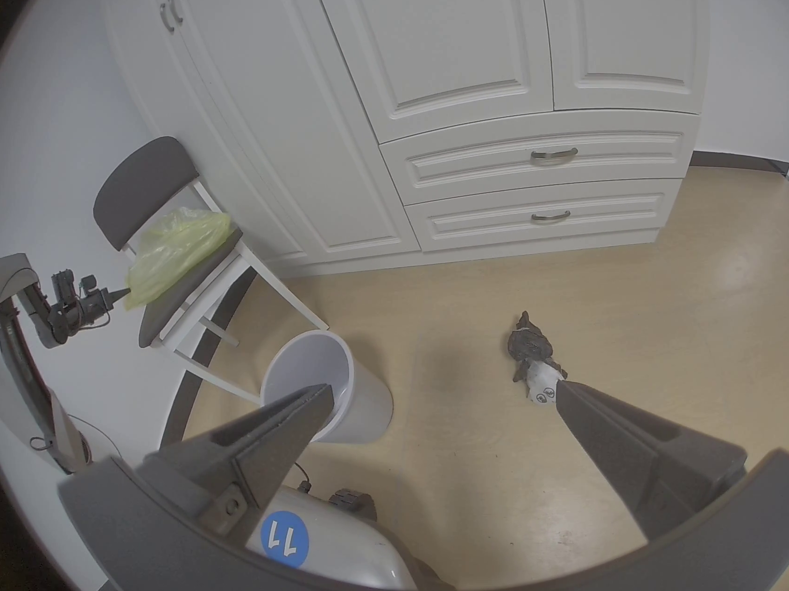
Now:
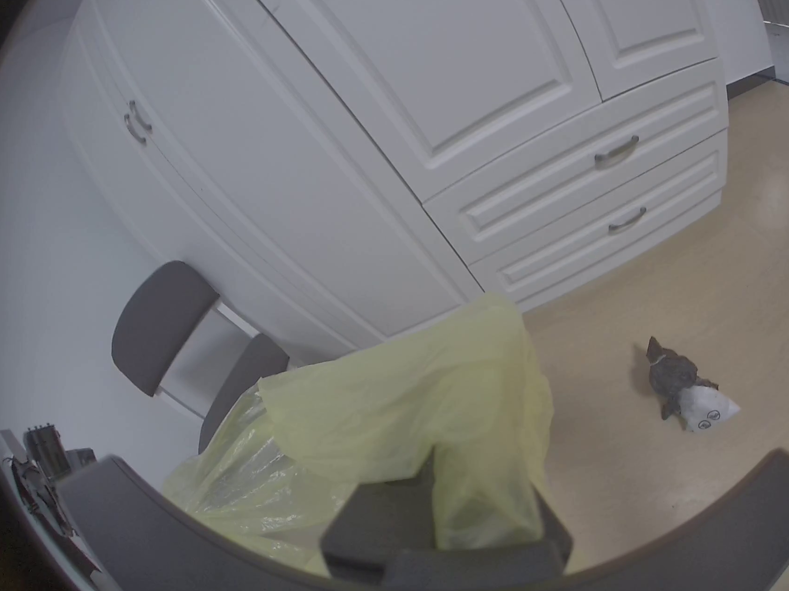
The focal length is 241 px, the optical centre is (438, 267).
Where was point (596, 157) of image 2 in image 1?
[533, 154]
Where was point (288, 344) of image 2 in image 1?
[245, 230]
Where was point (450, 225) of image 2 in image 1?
[397, 167]
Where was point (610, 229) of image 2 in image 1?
[533, 218]
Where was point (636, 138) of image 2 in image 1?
[575, 150]
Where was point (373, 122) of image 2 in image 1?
[358, 70]
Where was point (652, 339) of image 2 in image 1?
[525, 313]
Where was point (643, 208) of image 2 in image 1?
[568, 212]
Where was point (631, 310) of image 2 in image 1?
[528, 290]
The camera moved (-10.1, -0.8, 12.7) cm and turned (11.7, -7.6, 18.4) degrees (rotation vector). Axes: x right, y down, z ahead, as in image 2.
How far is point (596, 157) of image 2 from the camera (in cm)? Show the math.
In image 1: (533, 154)
Lens distortion: too large to triangulate
Estimated depth ≈ 39.3 cm
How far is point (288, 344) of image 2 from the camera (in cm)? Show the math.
In image 1: (245, 230)
Lens distortion: too large to triangulate
Estimated depth ≈ 73.7 cm
